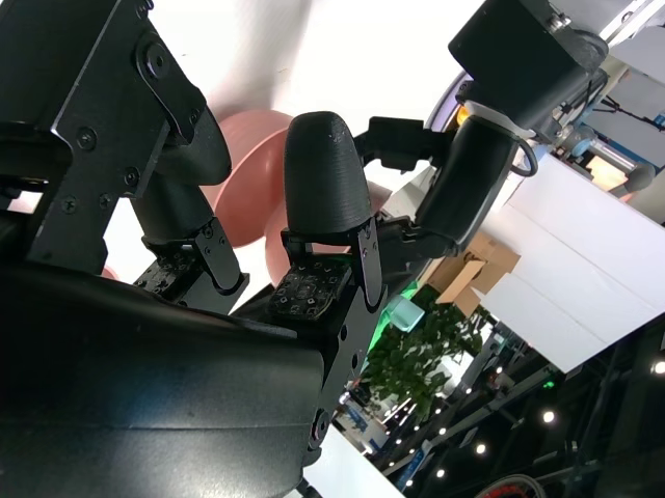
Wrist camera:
Question: camera-to-spot at pixel (542, 429) minus camera-to-spot at pixel (592, 261)? Reply in plain English.
Answer: Something like 6.1 ft.

Question: How far away does the spot at pixel (566, 143) sit from the point where this was shot? Reply in plain English.
Answer: 7.0 ft from the camera.

Question: Is it more than 0.5 ft from the camera to the spot at pixel (369, 24)? Answer yes or no.
Answer: Yes.

